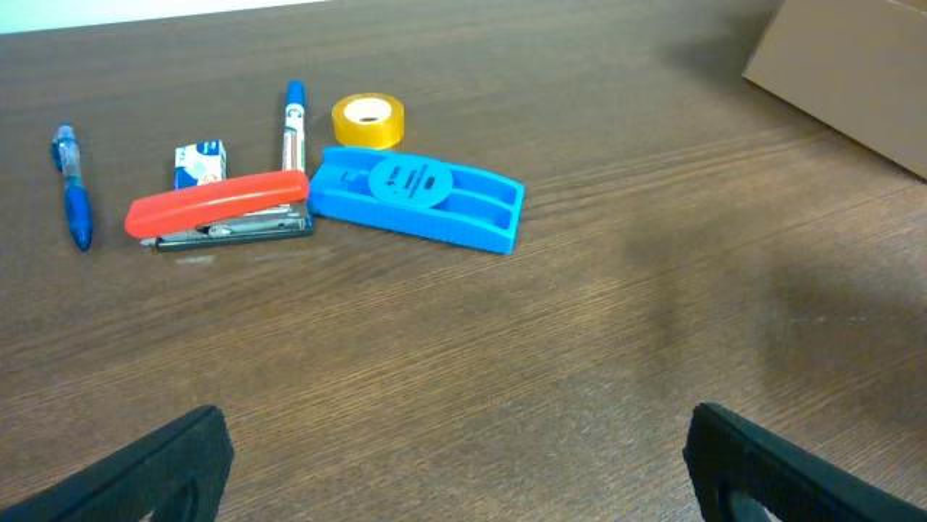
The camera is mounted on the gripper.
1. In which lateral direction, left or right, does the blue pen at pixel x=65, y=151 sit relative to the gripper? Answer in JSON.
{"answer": "left"}
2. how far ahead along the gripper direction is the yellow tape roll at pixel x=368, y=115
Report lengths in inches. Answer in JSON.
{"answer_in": 11.9}
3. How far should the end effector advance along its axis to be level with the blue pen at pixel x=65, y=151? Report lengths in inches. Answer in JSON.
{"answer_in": 10.0}
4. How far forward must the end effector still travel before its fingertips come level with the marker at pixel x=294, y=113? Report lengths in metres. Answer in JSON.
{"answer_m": 0.304}
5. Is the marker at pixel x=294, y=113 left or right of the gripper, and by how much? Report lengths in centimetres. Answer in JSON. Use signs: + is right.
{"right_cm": -13.1}
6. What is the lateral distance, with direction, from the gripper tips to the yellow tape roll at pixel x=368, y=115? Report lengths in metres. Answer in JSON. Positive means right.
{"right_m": -0.073}
